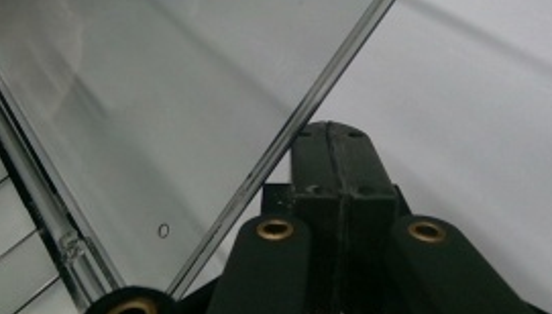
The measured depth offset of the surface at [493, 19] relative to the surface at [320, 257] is ten centimetres.
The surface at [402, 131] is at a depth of sixteen centimetres.
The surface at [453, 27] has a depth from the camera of eighteen centimetres.
